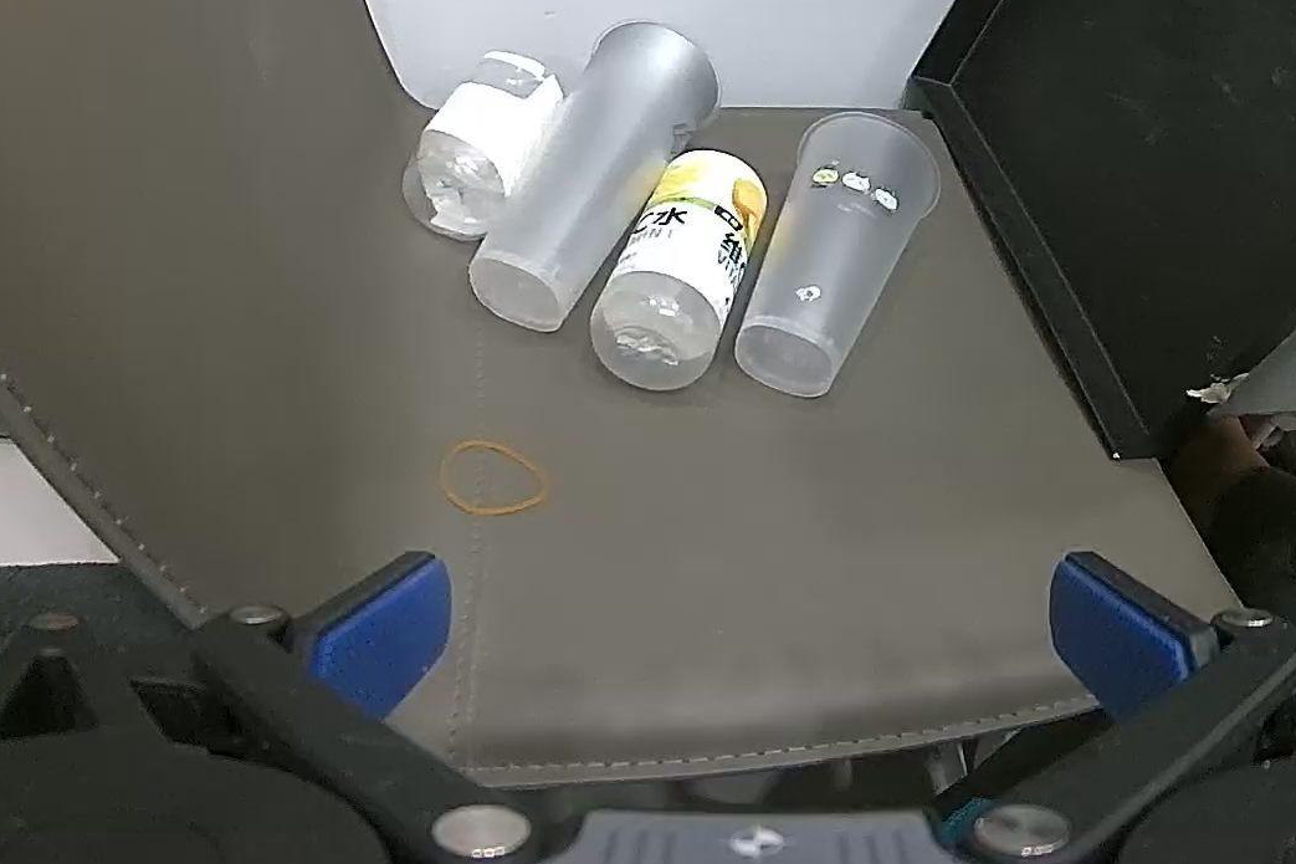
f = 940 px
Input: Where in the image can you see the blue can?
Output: not found
Input: Where in the image do you see a grey mat, and how far from the camera (in mm)?
Output: 826,506, 431 millimeters
Input: Give a pixel on a frosted cup, and its distance along the optical axis in mm.
Output: 597,189, 466 millimeters
Input: Give the pixel coordinates of a white-labelled bottle.
Output: 485,146
